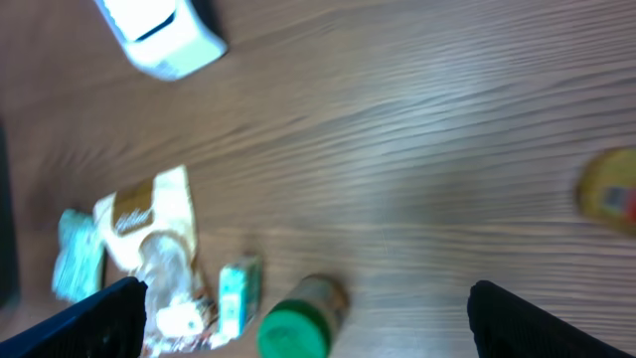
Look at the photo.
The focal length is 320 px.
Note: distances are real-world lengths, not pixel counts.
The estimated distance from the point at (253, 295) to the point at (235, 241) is 68 mm.
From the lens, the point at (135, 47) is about 335 mm away.
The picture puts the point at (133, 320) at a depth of 89 mm.
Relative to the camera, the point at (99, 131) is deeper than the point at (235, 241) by 63 mm.
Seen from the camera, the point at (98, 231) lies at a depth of 437 mm.
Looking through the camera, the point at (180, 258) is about 391 mm away.
